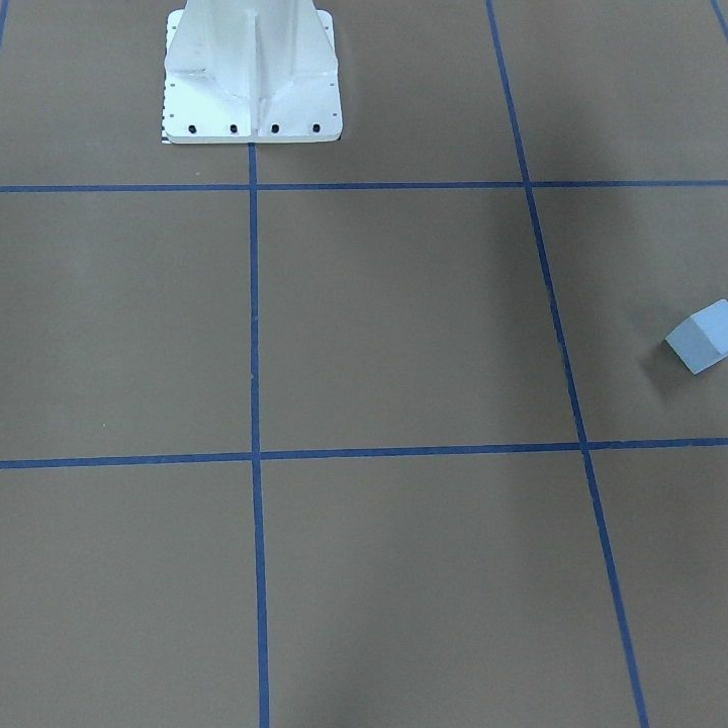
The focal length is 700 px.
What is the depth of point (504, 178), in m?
1.021
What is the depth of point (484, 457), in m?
0.847
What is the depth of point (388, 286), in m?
0.934
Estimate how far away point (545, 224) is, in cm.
99.6
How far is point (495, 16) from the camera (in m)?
1.162
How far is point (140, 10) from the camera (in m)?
1.126
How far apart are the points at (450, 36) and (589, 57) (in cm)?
22.8
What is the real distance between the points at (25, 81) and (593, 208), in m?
0.865
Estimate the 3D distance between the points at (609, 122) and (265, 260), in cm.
58.4
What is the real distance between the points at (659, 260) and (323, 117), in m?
0.520
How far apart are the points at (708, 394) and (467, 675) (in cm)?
47.3
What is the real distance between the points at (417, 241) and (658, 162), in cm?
41.3
